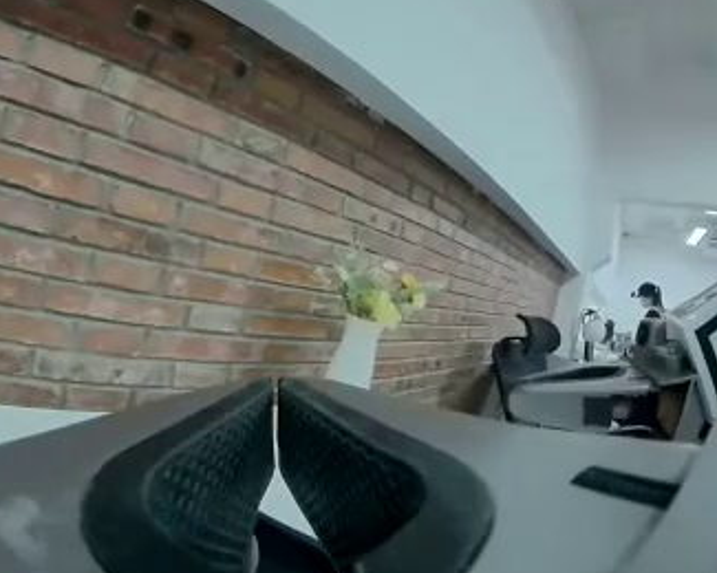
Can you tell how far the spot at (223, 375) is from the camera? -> about 63.4 centimetres
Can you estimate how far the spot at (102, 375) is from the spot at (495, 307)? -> about 158.6 centimetres
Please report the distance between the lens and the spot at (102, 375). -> about 45.5 centimetres
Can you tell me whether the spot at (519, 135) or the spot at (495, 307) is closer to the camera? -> the spot at (519, 135)
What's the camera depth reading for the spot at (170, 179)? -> about 45.4 centimetres
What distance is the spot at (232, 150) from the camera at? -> about 52.0 centimetres
